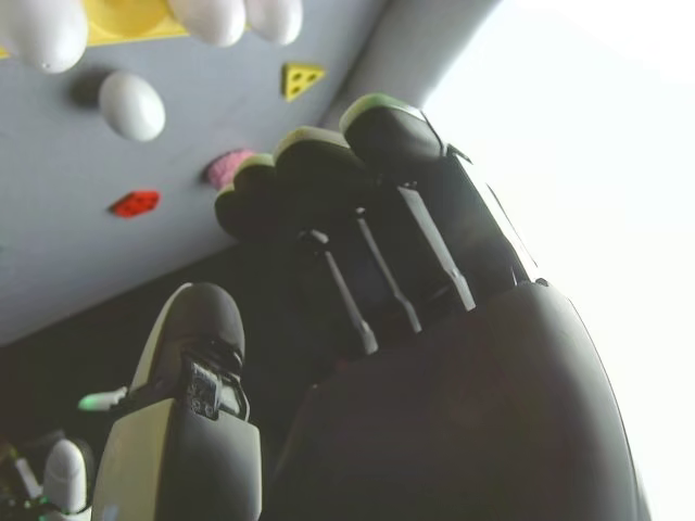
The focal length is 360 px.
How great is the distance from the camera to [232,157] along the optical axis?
0.405 m

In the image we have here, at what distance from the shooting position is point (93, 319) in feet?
1.758

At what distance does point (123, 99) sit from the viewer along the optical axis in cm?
22.8
